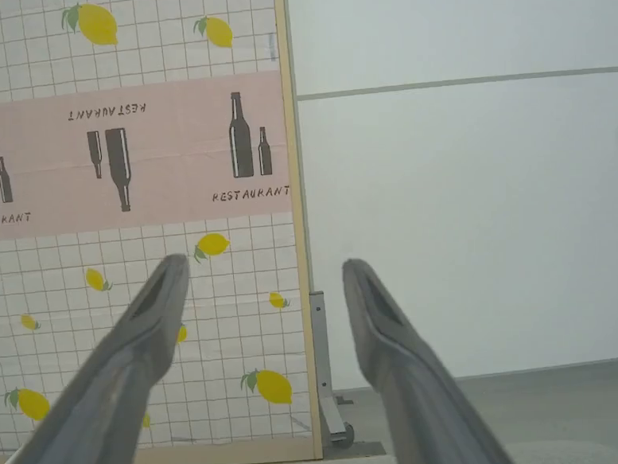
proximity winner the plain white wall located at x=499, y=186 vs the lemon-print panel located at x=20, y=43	the lemon-print panel
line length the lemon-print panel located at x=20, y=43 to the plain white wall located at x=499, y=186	110 cm
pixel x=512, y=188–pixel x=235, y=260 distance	69 cm
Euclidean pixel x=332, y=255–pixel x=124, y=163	52 cm
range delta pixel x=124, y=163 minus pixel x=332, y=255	-23 cm
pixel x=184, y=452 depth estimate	83 cm
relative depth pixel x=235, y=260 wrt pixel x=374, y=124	-16 cm
